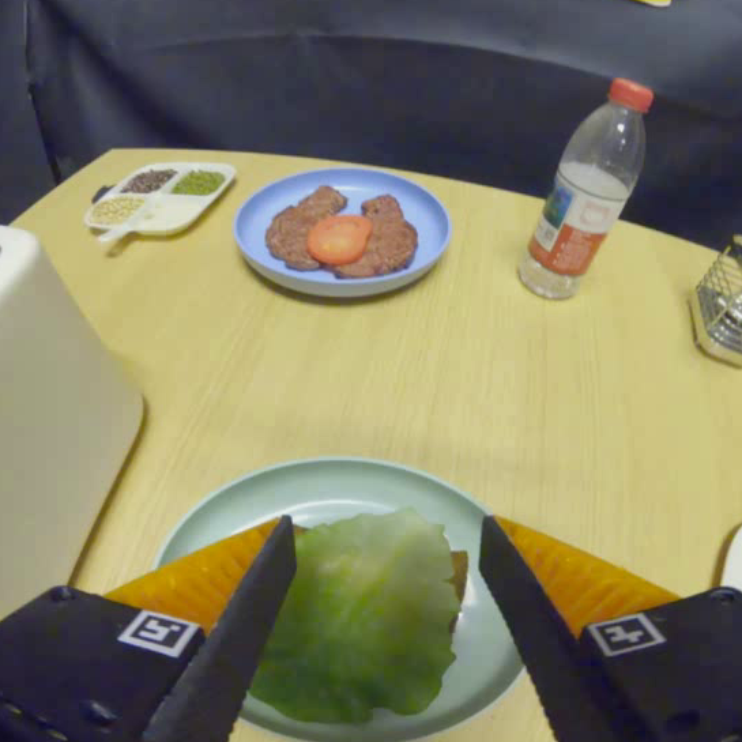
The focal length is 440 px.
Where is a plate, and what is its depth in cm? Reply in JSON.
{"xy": [362, 183], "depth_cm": 47.4}
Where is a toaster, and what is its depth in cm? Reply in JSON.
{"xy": [41, 380], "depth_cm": 15.2}
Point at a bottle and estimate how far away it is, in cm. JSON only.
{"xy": [605, 149], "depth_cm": 27.4}
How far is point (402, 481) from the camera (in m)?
0.237
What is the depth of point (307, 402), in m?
0.296
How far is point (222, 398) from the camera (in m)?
0.289
